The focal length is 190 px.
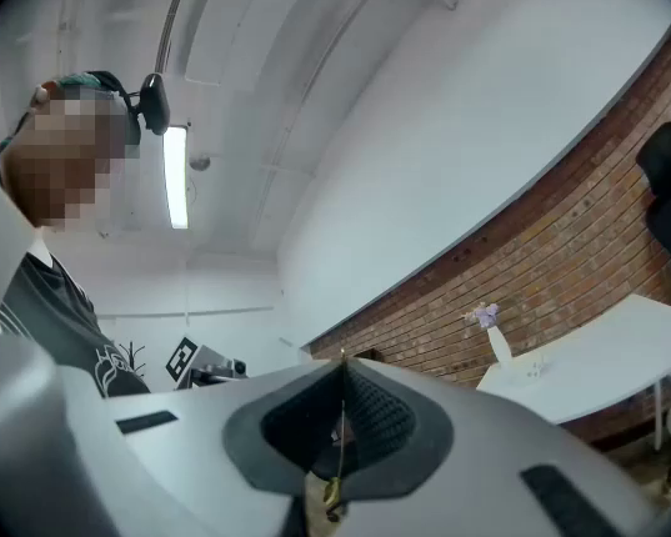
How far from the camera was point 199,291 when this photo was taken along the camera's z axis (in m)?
2.452

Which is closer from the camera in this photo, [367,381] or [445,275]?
[367,381]

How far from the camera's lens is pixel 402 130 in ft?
3.628

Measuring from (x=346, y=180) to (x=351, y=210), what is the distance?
31.5 cm

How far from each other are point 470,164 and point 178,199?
7.275 feet

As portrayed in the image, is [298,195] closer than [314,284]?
No

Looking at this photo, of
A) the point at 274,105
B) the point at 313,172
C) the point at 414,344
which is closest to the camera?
the point at 414,344

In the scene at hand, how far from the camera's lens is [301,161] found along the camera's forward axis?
6.648 feet

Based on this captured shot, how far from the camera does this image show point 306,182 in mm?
2295

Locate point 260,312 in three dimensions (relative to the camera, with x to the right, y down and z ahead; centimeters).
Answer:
(-114.1, 67.4, 273.8)

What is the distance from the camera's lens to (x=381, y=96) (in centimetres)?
123.7

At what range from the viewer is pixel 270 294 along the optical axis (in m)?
2.979

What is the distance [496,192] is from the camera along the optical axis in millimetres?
684

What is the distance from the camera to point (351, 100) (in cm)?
152.1

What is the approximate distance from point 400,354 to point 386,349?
14.0cm

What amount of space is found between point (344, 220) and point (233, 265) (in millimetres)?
2220

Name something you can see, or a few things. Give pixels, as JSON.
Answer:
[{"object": "spoon", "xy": [334, 492]}]

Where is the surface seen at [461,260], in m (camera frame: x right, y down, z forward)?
(0.738, -0.047, 0.975)
